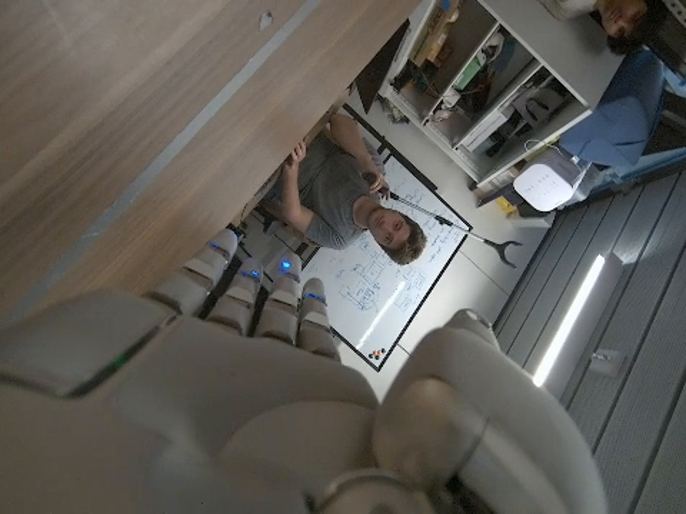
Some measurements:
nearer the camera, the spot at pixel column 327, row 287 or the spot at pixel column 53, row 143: the spot at pixel column 53, row 143
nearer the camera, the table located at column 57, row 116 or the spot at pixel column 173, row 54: the table located at column 57, row 116
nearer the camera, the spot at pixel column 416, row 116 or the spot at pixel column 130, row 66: the spot at pixel column 130, row 66
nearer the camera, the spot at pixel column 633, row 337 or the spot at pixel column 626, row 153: the spot at pixel column 633, row 337
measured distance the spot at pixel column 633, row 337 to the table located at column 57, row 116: 212.1 centimeters
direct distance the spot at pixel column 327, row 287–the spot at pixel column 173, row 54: 186.4 centimeters
